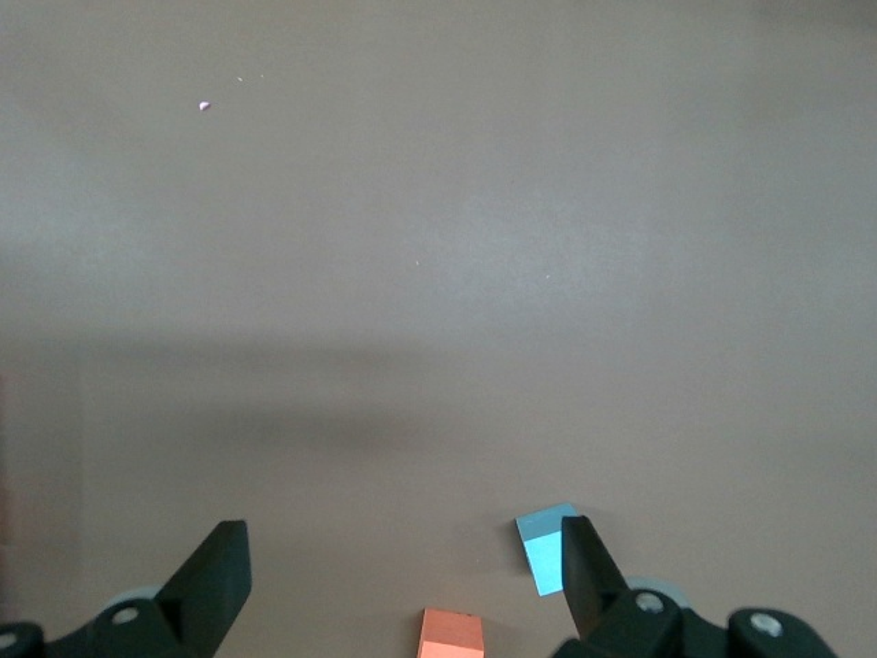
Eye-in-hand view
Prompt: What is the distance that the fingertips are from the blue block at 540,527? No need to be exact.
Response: 42 centimetres

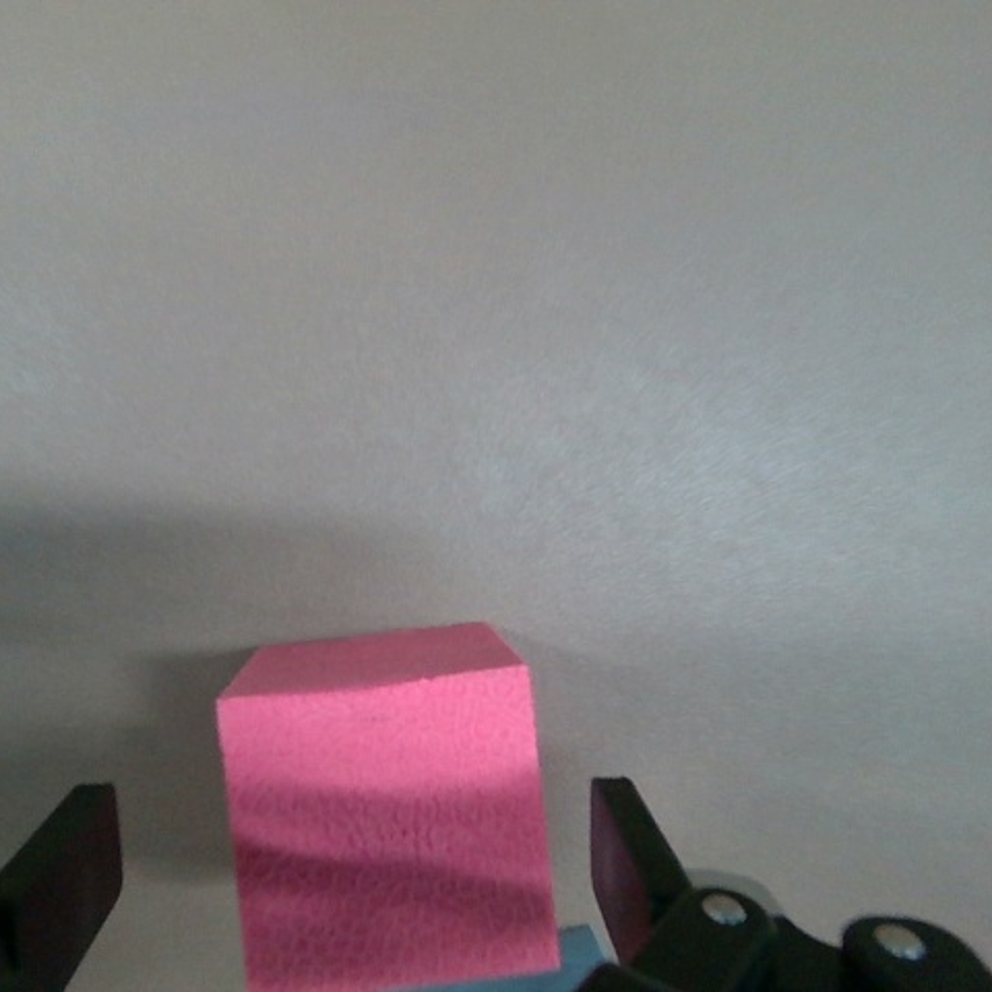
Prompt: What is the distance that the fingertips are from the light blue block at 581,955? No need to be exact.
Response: 9 centimetres

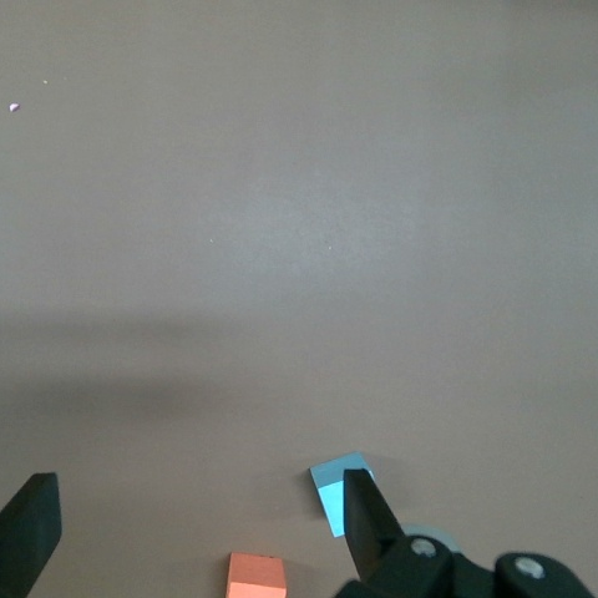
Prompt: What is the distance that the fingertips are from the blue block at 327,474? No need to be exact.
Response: 43 centimetres

